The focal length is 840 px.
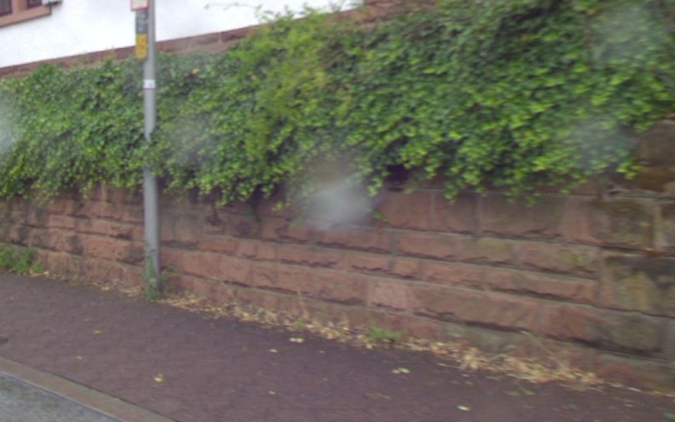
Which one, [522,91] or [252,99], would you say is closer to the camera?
[522,91]

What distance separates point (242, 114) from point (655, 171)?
2.97 meters

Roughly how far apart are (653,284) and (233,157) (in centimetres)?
294

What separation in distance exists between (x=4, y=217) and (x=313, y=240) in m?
4.66

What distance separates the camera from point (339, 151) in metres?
5.74

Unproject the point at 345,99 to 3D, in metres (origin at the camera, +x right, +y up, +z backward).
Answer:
(0.05, 0.73, -5.75)

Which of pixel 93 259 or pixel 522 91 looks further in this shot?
pixel 93 259

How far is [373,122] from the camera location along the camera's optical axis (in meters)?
5.62

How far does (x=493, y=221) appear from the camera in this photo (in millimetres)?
5320

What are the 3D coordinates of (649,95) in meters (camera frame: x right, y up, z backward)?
(1.62, 0.61, -4.78)

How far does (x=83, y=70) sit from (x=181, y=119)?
509 cm

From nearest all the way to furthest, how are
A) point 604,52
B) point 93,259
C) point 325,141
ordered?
1. point 604,52
2. point 325,141
3. point 93,259

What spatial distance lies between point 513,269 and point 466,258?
0.31 m

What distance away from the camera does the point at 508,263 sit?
5209 mm

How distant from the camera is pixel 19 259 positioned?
8.74 meters

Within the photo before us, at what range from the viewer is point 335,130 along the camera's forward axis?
580 cm

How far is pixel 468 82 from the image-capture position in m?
5.40

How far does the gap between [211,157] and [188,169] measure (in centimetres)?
27

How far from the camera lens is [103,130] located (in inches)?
314

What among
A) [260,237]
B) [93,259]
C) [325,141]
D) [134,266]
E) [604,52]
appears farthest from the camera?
[93,259]

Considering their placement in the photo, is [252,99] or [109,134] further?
[109,134]

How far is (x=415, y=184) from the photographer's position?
5.56 m

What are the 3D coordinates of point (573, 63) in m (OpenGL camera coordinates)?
(1.31, 0.82, -5.01)
